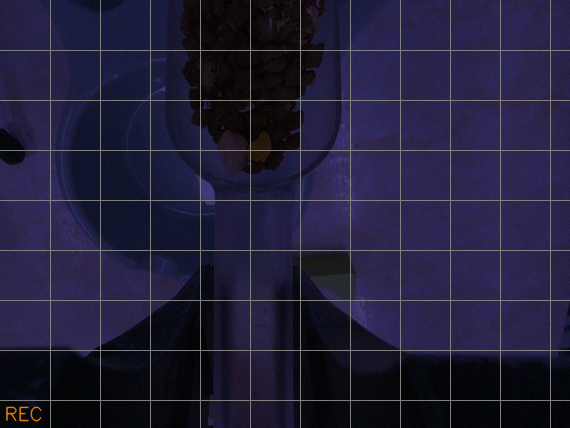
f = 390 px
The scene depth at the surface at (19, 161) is 23.5 cm.
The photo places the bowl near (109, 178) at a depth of 23.0 cm.
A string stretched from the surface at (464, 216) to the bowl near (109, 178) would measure 24.7 cm.
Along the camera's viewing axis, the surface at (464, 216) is 28.9 cm out.
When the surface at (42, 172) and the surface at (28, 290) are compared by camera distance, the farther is the surface at (28, 290).
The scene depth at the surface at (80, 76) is 17.8 cm.
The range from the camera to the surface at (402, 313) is 32.5 cm.
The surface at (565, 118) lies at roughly 26.2 cm from the camera.
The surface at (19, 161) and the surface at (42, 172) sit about 1.7 cm from each other.
